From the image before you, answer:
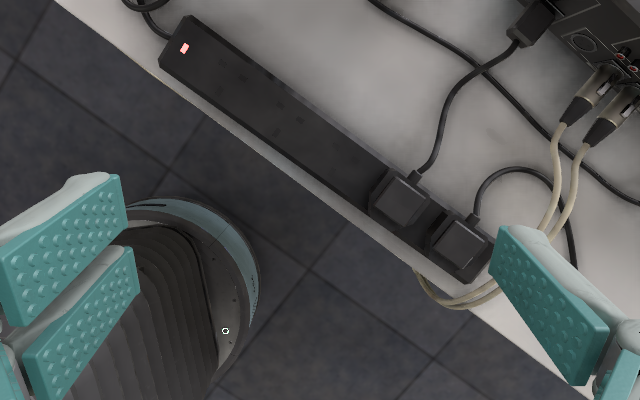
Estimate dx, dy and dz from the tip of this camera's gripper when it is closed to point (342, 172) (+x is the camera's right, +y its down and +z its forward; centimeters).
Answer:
(2.3, -4.0, 24.0)

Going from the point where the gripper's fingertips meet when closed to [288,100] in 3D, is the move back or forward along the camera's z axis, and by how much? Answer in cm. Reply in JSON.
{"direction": "forward", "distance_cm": 22.7}

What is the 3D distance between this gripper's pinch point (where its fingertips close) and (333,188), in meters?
0.247

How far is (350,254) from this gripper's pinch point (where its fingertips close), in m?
1.069

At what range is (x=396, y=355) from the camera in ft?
4.114

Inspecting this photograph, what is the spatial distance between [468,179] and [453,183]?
1.6cm

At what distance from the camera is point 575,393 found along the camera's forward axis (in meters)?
1.279

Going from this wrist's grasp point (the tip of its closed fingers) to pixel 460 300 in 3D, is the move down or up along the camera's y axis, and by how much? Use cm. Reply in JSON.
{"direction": "down", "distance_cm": 9.2}

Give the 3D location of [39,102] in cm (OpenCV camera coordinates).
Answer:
(-78.2, -27.2, 110.1)

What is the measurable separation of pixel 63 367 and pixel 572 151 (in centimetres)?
44.5

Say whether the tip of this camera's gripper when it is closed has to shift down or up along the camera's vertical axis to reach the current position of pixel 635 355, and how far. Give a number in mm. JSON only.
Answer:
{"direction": "down", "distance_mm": 17}

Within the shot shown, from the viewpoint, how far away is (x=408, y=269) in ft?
3.922

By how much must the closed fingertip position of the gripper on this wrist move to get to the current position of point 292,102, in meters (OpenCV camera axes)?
(-0.023, -0.103, 0.227)

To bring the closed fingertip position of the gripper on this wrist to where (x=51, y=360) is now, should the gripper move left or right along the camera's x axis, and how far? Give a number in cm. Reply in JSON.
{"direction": "left", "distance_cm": 6.2}

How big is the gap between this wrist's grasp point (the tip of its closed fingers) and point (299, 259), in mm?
1073

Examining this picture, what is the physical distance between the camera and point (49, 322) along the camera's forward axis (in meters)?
0.099

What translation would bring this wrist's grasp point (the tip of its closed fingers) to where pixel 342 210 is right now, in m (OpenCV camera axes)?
(0.026, -0.003, 0.278)

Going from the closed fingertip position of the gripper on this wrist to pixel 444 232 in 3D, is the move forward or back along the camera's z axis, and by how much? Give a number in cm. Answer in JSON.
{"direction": "forward", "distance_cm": 22.9}

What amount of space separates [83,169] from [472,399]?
139.8cm

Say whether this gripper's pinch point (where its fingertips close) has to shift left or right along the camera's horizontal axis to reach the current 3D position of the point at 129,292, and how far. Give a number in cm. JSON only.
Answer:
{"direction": "left", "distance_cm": 6.1}
